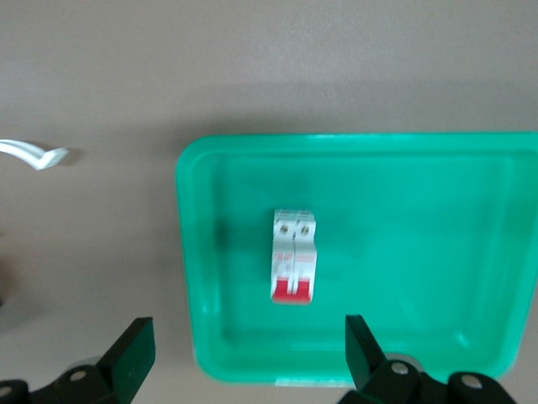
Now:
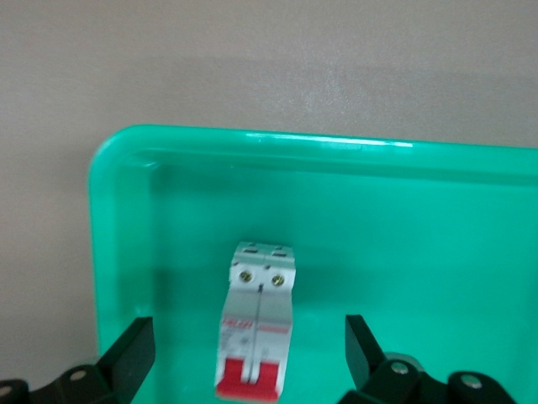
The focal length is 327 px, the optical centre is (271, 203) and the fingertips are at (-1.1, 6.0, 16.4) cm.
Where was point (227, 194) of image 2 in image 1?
[265, 175]
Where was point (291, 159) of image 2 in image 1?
[308, 150]
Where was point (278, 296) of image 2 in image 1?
[305, 239]
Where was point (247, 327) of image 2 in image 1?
[289, 259]
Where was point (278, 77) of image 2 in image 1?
[293, 93]
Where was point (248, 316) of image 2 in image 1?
[289, 252]
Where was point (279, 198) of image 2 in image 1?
[301, 175]
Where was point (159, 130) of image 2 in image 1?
[220, 140]
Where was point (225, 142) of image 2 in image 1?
[264, 143]
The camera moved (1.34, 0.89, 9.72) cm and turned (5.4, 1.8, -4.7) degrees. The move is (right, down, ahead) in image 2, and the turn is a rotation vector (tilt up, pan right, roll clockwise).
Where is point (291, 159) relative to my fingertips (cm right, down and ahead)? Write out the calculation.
In image 1: (308, 150)
Lens distortion: small
Without the rotation = (308, 150) rotated by (-5.4, -1.8, 4.7) degrees = (300, 184)
Disparity in y = 184 - 159 = 25 px
Pixels from centre = 184 - 203 = -19 px
Depth = (focal length * move down - pixels from centre * move ahead) / disparity = (327 * 0.89 - (-19) * 9.72) / 25 = (291.03 - (-184.68)) / 25 = 475.71 / 25 = 19.0 cm
Right of the camera = (x - centre x) * depth / focal length = (291 - 271) * 19.0 / 327 = 1.2 cm
Down from the camera = (y - centre y) * depth / focal length = (159 - 203) * 19.0 / 327 = -2.6 cm
From the fingertips = (right, down, depth) - fingertips = (1.2, -2.6, 19.0) - (-1.1, 6.0, 16.4) = (2.3, -8.6, 2.6) cm
If I closed now, would that point be between the fingertips? no
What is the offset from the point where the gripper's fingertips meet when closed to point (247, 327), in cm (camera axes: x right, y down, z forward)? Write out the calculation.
In image 1: (289, 259)
Lens distortion: small
Without the rotation = (289, 259) rotated by (-5.4, -1.8, 4.7) degrees = (273, 292)
Disparity in y = 292 - 327 = -35 px
Pixels from centre = 292 - 203 = 89 px
Depth = (focal length * move down - pixels from centre * move ahead) / disparity = (327 * 0.89 - 89 * 9.72) / (-35) = (291.03 - 865.08) / (-35) = -574.05 / (-35) = 16.4 cm
Right of the camera = (x - centre x) * depth / focal length = (247 - 271) * 16.4 / 327 = -1.2 cm
Down from the camera = (y - centre y) * depth / focal length = (327 - 203) * 16.4 / 327 = 6.2 cm
From the fingertips = (right, down, depth) - fingertips = (-1.2, 6.2, 16.4) - (-1.1, 6.0, 16.4) = (-0.1, 0.2, 0.0) cm
If I closed now, would that point be between the fingertips? yes
